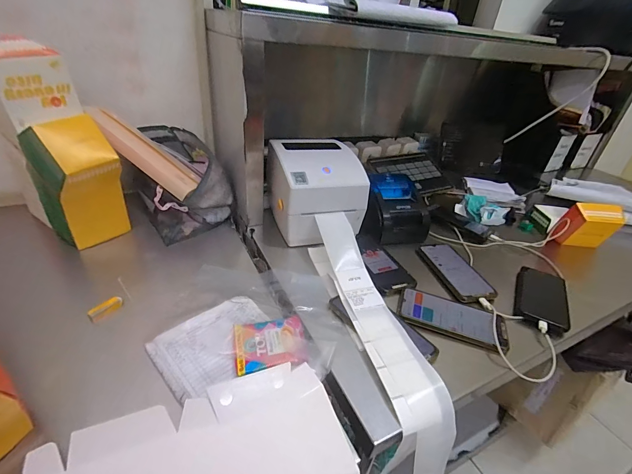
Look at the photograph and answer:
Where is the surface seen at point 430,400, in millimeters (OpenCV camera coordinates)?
(149, 213, 420)

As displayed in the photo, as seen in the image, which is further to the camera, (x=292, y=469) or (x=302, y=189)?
(x=302, y=189)

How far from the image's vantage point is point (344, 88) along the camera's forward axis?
1468mm

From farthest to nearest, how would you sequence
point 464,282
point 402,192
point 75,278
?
point 75,278, point 402,192, point 464,282

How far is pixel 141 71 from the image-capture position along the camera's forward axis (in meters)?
0.739

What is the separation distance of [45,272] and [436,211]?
1.060 metres

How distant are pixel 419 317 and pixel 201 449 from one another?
36.1cm

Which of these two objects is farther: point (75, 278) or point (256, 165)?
point (75, 278)

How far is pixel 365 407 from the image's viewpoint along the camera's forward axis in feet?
1.361

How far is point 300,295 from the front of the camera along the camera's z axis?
56.8cm

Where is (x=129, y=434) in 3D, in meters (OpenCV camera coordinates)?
(-0.210, 0.222, 0.364)

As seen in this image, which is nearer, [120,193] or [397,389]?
[397,389]

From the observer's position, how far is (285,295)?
573 millimetres

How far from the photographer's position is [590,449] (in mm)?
1129

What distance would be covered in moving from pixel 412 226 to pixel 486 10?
0.960m

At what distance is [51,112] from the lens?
556 millimetres

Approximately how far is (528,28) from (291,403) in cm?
148.0

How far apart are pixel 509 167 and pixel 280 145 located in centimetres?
101.0

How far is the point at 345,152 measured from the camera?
2.319ft

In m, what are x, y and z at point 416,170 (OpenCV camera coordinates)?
(0.311, -0.207, 1.003)

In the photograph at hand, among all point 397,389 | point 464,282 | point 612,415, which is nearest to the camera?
point 397,389

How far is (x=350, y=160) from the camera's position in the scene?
68.4cm

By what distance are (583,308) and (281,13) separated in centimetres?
98.1
